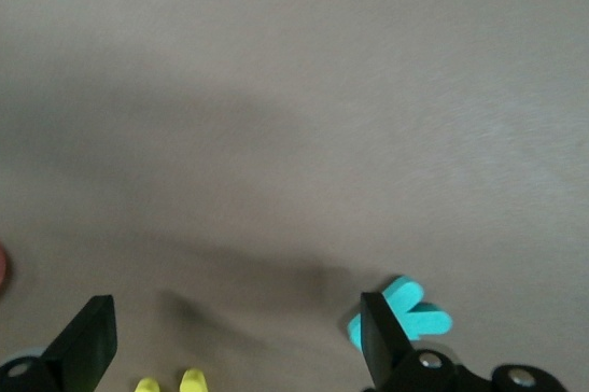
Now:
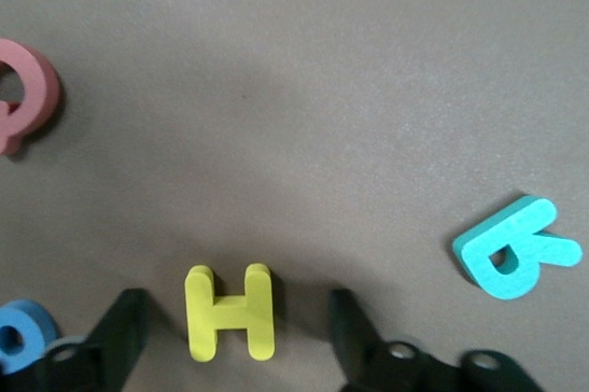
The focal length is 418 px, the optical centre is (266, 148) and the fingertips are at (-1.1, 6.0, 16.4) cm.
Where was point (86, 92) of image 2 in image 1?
[30, 253]
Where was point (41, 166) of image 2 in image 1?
[3, 320]
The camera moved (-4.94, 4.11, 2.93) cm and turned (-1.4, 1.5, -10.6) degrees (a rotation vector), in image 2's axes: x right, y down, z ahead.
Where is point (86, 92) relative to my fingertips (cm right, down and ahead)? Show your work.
In image 1: (30, 253)
Lens distortion: small
Corrected for the turn = (30, 253) rotated by (1.4, -1.5, 10.6) degrees = (2, 197)
Parallax in y = 197 - 92 = 105 px
Pixels from centre = 197 - 148 = 49 px
Depth = (focal length · move down - pixels from centre · move ahead) / parallax = (418 · 4.11 - 49 · 2.93) / 105 = (1717.98 - 143.57) / 105 = 1574.41 / 105 = 15.0 cm
Right of the camera = (x - centre x) · depth / focal length = (86 - 266) · 15.0 / 418 = -6.5 cm
Down from the camera = (y - centre y) · depth / focal length = (92 - 148) · 15.0 / 418 = -2.0 cm
Offset = (right, down, depth) - fingertips = (-6.5, -2.0, 15.0) - (-1.1, 6.0, 16.4) = (-5.4, -8.0, -1.4) cm
Between the fingers? no
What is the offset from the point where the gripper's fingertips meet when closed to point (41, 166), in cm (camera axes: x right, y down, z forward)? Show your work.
In image 1: (3, 320)
Lens distortion: small
Corrected for the turn = (3, 320) rotated by (1.4, -1.5, 10.6) degrees = (-37, 259)
Parallax in y = 259 - 166 = 93 px
Pixels from centre = 259 - 148 = 111 px
Depth = (focal length · move down - pixels from centre · move ahead) / parallax = (418 · 4.11 - 111 · 2.93) / 93 = (1717.98 - 325.23) / 93 = 1392.75 / 93 = 15.0 cm
Right of the camera = (x - centre x) · depth / focal length = (41 - 266) · 15.0 / 418 = -8.1 cm
Down from the camera = (y - centre y) · depth / focal length = (166 - 148) · 15.0 / 418 = 0.6 cm
Offset = (right, down, depth) - fingertips = (-8.1, 0.6, 15.0) - (-1.1, 6.0, 16.4) = (-7.0, -5.4, -1.4) cm
Between the fingers? no
